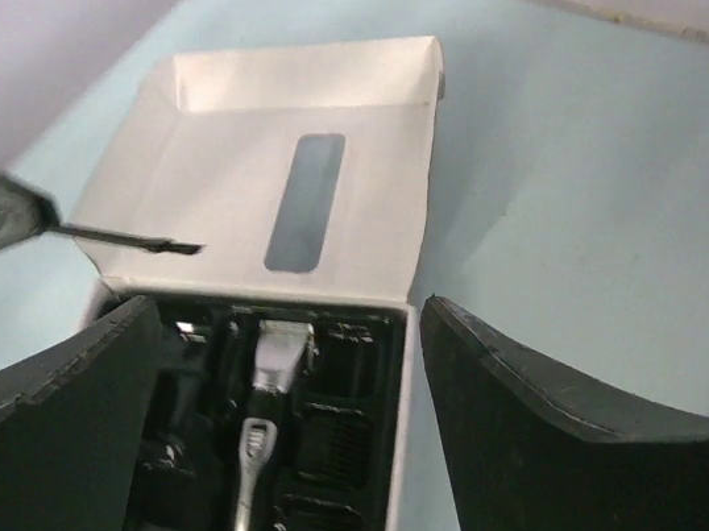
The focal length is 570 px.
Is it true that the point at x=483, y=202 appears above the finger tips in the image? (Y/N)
Y.
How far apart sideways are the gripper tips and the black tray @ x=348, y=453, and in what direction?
Right: 3.8 centimeters.
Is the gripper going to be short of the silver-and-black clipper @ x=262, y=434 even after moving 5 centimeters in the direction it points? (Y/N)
Y.
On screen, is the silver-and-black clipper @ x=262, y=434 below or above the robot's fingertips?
Below.
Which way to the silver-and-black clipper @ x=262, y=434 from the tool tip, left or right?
Left.
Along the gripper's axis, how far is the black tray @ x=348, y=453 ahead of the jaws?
Roughly 4.9 centimeters.
